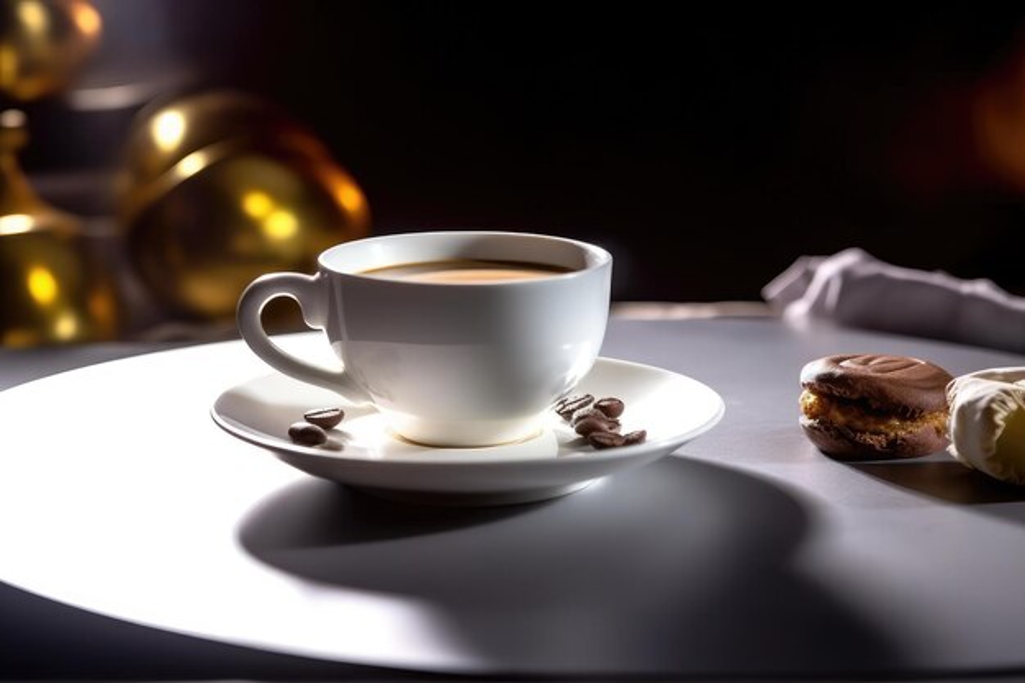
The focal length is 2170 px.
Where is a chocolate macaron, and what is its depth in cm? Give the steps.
Pixel: (875, 405)
Endpoints: (801, 400), (947, 410)
Size in the image = √((947 − 801)² + (410 − 400)²) = 146 px
Real size ≈ 4.4 cm
Depth = focal length × real size / size in the image = 2170 × 4.4 / 146 = 65.4 cm
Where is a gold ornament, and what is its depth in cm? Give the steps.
Pixel: (228, 200)
Endpoints: (120, 207), (362, 194)
Size in the image = √((362 − 120)² + (207 − 194)²) = 242 px
Real size ≈ 11.7 cm
Depth = focal length × real size / size in the image = 2170 × 11.7 / 242 = 104.9 cm
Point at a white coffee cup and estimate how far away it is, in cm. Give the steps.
Pixel: (447, 333)
Endpoints: (241, 330), (601, 333)
Size in the image = √((601 − 241)² + (333 − 330)²) = 360 px
Real size ≈ 10.3 cm
Depth = focal length × real size / size in the image = 2170 × 10.3 / 360 = 62.1 cm
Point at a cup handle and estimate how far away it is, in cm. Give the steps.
Pixel: (311, 316)
Endpoints: (256, 279), (357, 403)
Size in the image = √((357 − 256)² + (403 − 279)²) = 160 px
Real size ≈ 4.8 cm
Depth = focal length × real size / size in the image = 2170 × 4.8 / 160 = 65.1 cm
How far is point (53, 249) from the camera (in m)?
1.070
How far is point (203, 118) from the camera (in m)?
1.058
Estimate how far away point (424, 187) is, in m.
1.314
